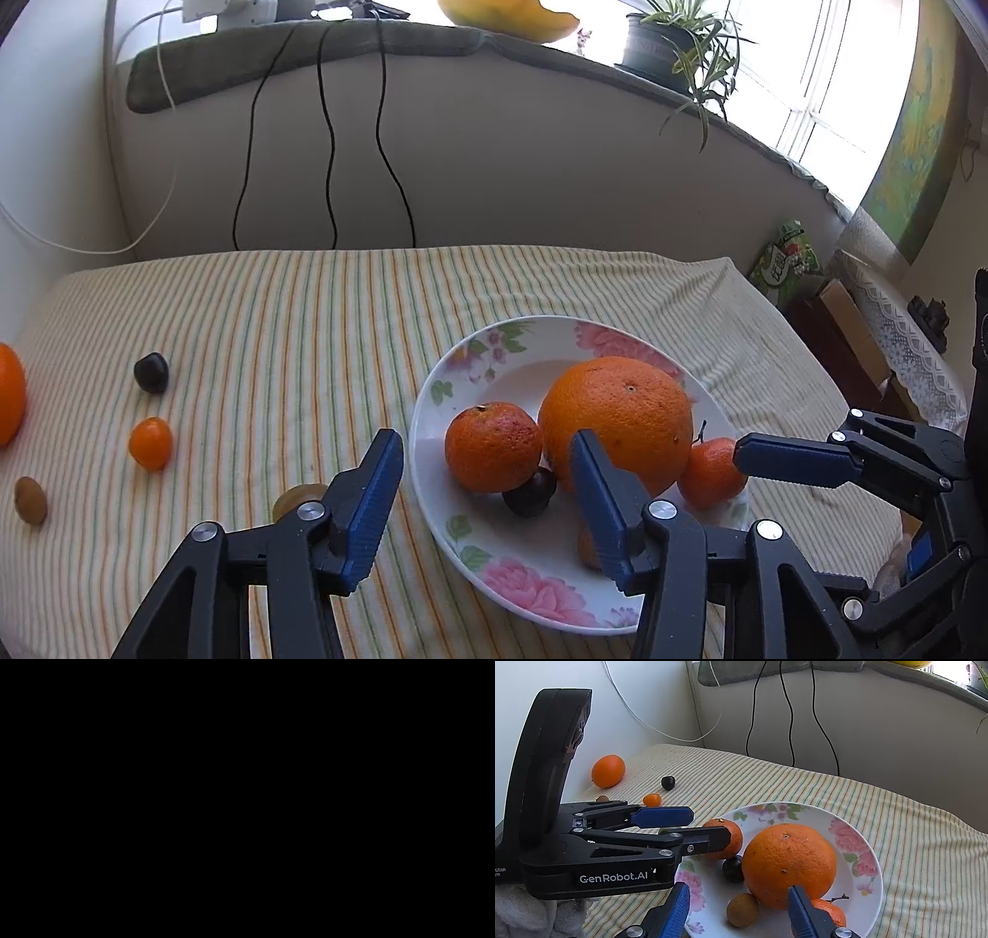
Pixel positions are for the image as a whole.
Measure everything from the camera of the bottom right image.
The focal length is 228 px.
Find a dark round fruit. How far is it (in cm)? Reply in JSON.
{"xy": [733, 869], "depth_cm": 20.0}
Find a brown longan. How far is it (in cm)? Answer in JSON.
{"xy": [743, 910], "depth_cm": 16.3}
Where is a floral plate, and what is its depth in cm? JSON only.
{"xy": [721, 930], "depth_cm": 16.0}
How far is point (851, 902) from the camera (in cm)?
16.0
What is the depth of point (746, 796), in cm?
31.3
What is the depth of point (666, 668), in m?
0.462
